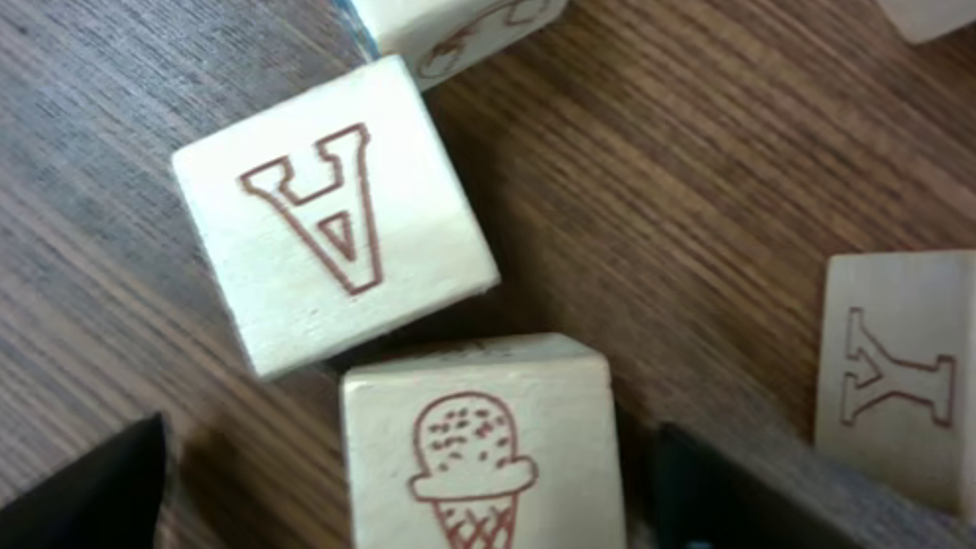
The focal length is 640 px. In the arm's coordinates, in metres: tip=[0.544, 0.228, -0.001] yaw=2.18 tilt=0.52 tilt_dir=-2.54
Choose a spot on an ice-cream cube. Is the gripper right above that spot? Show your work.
Ice-cream cube: pixel (485, 455)
Going straight down, the gripper lands at: (406, 452)
Gap right in the image ≈ 0.008 m
Gap up in the image ≈ 0.006 m
Image right, in the arm's axes = (cos(yaw), sin(yaw)) = (cos(2.18), sin(2.18)) = (-0.572, 0.820)
Image up, in the arm's axes = (-sin(yaw), cos(yaw)) = (-0.820, -0.572)
Move = gap right * image right + gap up * image up = 0.008 * (-0.572, 0.820) + 0.006 * (-0.820, -0.572) = (-0.009, 0.003) m
Target = tip + move = (0.544, 0.228) + (-0.009, 0.003) = (0.535, 0.231) m
Length of the move = sqrt((-0.009)^2 + 0.003^2) = 0.009 m
Lined up (within 0.02 m)? 0.009 < 0.02, so yes
